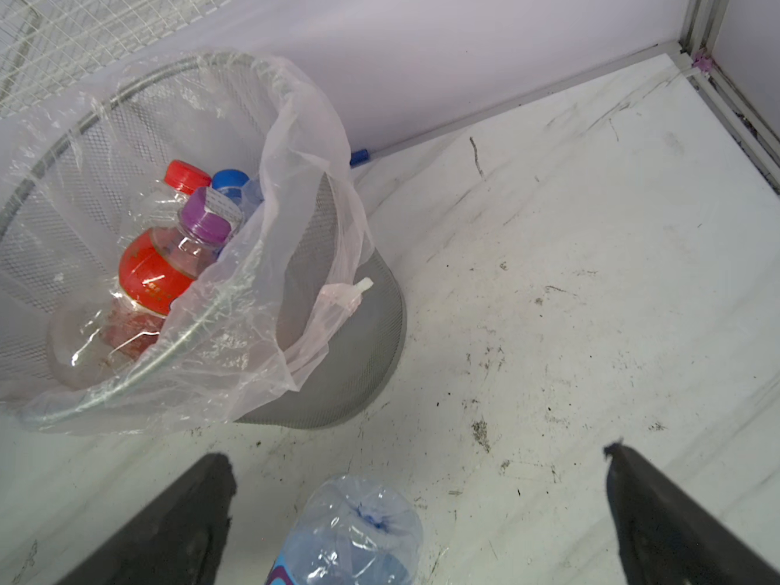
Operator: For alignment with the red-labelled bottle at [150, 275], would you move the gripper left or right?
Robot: left
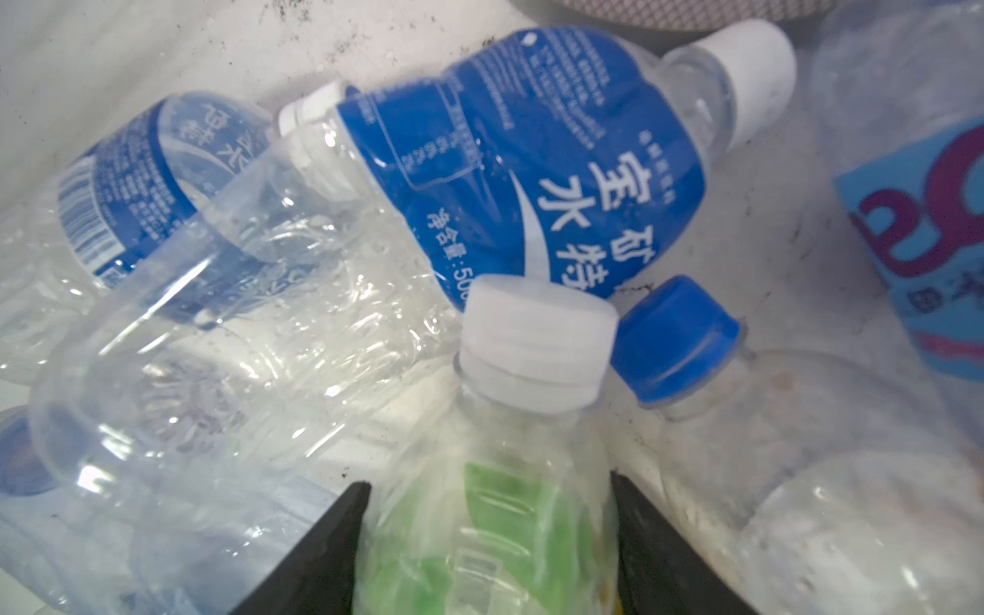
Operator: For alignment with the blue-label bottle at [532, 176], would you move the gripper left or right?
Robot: right
